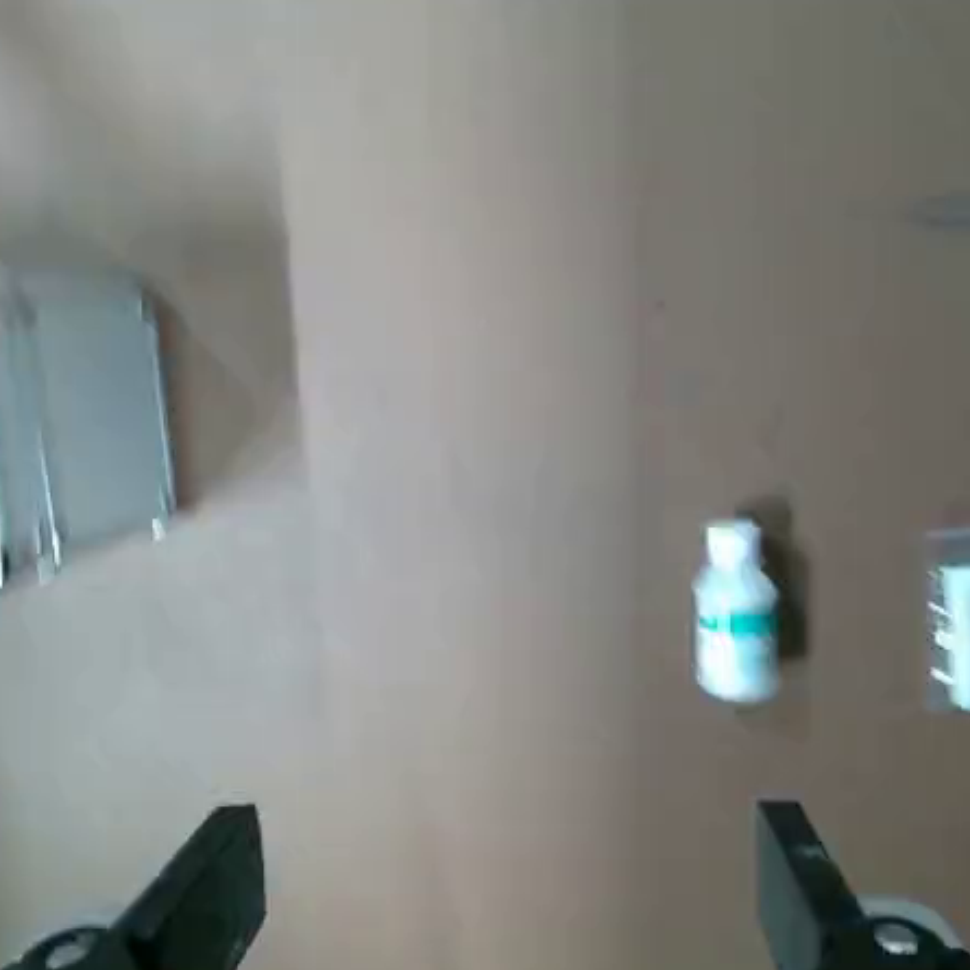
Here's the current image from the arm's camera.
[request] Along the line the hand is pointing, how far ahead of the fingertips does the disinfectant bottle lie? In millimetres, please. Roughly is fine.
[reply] 327 millimetres
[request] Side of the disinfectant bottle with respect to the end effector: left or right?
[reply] right
